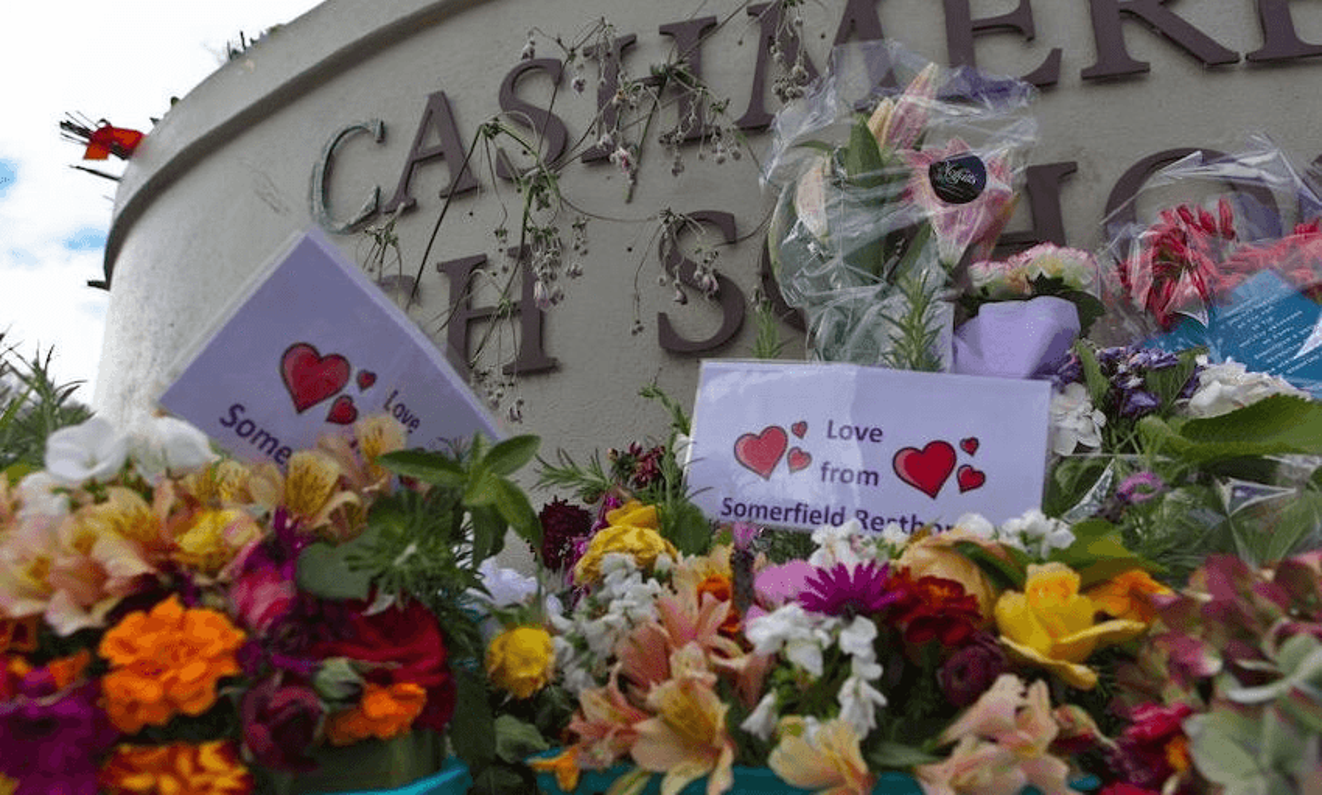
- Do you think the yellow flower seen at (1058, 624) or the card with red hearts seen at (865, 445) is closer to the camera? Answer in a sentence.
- Of the yellow flower seen at (1058, 624) and the card with red hearts seen at (865, 445), the lower depth value goes to the yellow flower.
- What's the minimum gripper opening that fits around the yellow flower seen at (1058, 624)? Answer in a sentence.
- The span of the yellow flower seen at (1058, 624) from edge to edge is 80 mm.
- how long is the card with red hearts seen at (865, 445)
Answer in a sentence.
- The estimated length of the card with red hearts seen at (865, 445) is 270 mm.
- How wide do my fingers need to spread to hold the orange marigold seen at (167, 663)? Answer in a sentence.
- From the image, the width of the orange marigold seen at (167, 663) is estimated at 85 mm.
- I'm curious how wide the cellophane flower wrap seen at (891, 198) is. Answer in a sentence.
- Width-wise, the cellophane flower wrap seen at (891, 198) comes in at 225 mm.
